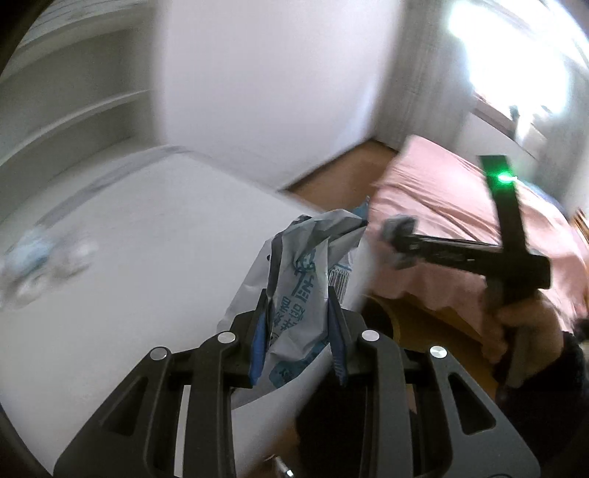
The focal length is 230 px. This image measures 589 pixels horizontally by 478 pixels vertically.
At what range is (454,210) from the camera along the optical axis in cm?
90.4

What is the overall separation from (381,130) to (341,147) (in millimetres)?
1174

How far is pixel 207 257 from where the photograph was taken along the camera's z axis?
8.24 inches

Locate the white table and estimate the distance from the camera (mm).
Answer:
(129, 257), 186 mm

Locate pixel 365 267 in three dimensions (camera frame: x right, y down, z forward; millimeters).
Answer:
(78, 31, 242)

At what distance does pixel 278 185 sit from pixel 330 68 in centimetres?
81.2

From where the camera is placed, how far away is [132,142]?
37.5cm

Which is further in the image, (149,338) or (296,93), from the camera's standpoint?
(296,93)

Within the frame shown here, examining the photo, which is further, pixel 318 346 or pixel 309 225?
pixel 309 225

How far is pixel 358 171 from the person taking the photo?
202.9 cm

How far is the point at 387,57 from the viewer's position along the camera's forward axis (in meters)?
1.66

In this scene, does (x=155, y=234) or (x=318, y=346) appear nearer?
(x=318, y=346)

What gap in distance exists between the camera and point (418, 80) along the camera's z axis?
1.93 meters

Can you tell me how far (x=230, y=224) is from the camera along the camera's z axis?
0.821 feet

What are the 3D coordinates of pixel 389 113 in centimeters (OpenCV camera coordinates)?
(120.5, -161.3, 241.1)

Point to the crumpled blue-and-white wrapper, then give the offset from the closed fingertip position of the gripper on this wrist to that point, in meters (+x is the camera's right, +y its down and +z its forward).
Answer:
(302,290), offset (0.003, -0.011, -0.026)

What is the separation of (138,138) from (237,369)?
535 mm

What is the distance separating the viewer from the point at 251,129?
0.88 metres

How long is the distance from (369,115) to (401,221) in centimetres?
237.4
